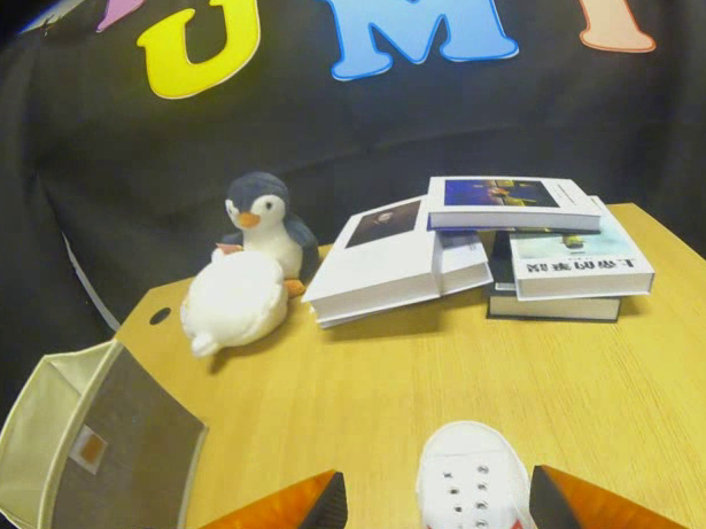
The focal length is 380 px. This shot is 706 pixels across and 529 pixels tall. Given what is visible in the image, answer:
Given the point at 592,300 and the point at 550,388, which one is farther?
the point at 592,300

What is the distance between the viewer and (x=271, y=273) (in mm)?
545

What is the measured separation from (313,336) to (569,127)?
67.4 cm

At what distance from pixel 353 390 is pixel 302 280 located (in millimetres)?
308

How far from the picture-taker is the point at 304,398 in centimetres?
41.4

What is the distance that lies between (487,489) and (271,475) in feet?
0.770

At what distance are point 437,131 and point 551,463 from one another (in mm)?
699

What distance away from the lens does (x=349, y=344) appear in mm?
474

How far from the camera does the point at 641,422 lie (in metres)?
0.229

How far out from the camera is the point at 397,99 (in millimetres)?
699

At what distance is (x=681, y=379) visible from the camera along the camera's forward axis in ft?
0.809

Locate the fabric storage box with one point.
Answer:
(93, 454)

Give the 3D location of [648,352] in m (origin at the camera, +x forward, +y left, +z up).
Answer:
(0.293, -0.303, -0.094)

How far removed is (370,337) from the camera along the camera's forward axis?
1.549ft

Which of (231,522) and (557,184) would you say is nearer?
(231,522)

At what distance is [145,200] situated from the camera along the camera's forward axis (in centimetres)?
87.3

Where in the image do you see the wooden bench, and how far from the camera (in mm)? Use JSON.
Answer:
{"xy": [667, 396], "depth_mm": 238}

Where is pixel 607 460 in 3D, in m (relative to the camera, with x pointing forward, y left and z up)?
(0.214, -0.204, -0.180)

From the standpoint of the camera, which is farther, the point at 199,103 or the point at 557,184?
the point at 199,103
